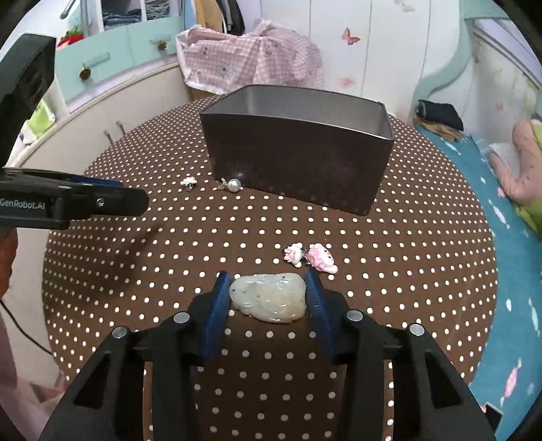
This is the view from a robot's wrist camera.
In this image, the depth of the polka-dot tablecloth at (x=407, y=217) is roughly 15.9 cm.
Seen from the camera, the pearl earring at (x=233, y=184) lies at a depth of 17.9 cm.
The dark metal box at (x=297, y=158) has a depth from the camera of 15.3 cm.
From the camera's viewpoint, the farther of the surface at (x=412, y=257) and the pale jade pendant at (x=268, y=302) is the surface at (x=412, y=257).
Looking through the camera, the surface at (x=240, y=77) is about 75.0 cm away.
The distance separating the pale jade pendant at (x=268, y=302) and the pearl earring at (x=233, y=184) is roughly 10.6 cm.
